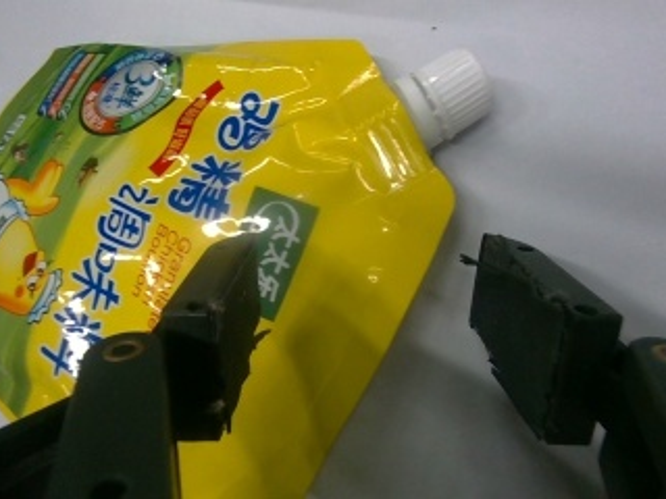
### Compute the depth of the spot at (x=483, y=173) in camera coordinates. Answer in a sentence.
I'd say 13.1 cm.

### I want to know how far the spot at (x=521, y=36) is from the camera. Tell me briefly.
Around 14.3 cm.

### Please determine how far apart the spot at (x=19, y=48) and the spot at (x=602, y=410) are. Tell me briefly.
34.3 cm

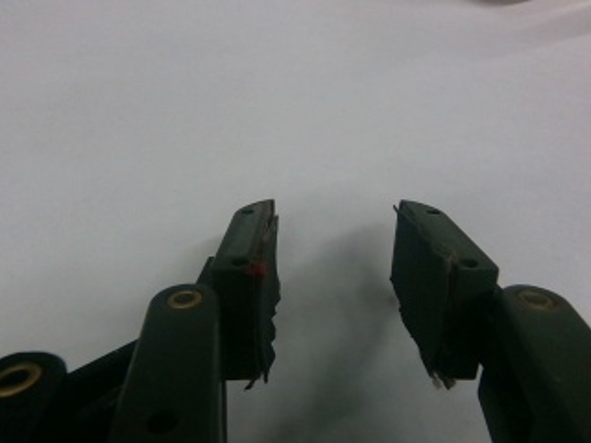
### Compute the depth of the spot at (x=464, y=113) in camera coordinates. Answer in a sentence.
I'd say 15.5 cm.

### I want to know how far the spot at (x=122, y=200) is from the camera. Tell me briefly.
Around 13.7 cm.

### Please determine how far apart the spot at (x=122, y=200) and the spot at (x=346, y=61) are. Tell me briefly.
10.7 cm

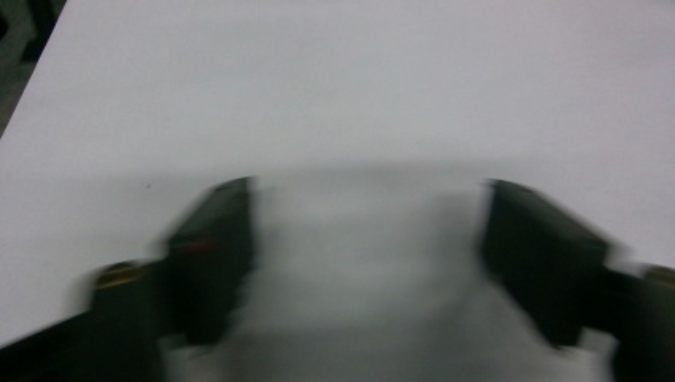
### Compute the depth of the spot at (x=137, y=74) in camera coordinates. Answer in a sentence.
I'd say 14.5 cm.

### I want to know how far the spot at (x=117, y=193) is from the camera. Tell me briefly.
Around 11.9 cm.

### Please determine how far apart the spot at (x=110, y=147) and the spot at (x=500, y=42) are. Tell me briefly.
16.7 cm

